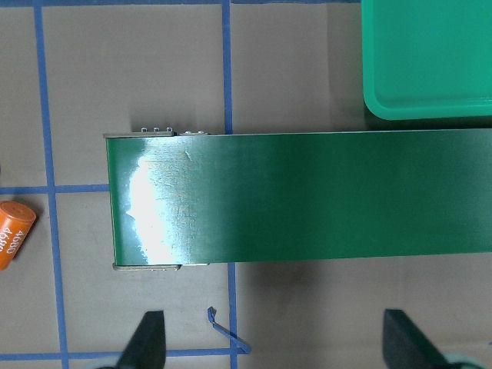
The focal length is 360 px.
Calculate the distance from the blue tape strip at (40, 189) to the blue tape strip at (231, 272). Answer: 28.1 centimeters.
